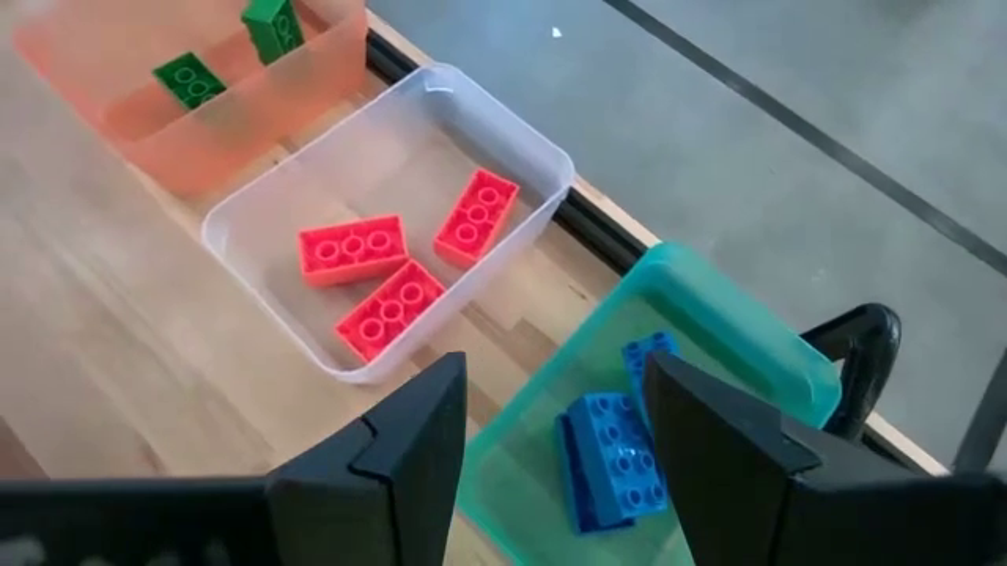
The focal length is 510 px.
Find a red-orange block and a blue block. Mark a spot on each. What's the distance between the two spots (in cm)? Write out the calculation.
Red-orange block: pixel (406, 293), depth ~ 31.4 cm
Blue block: pixel (627, 488), depth ~ 25.5 cm
Difference in the image plane ~ 15.6 cm
Depth difference = 31.4 - 25.5 = 5.9 cm
Distance = sqrt(difference in the image plane**2 + depth difference**2) = sqrt(15.6**2 + 5.9**2) = 16.7 cm
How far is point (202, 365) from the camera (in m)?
0.303
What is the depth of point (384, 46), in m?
0.396
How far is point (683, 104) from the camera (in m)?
1.614
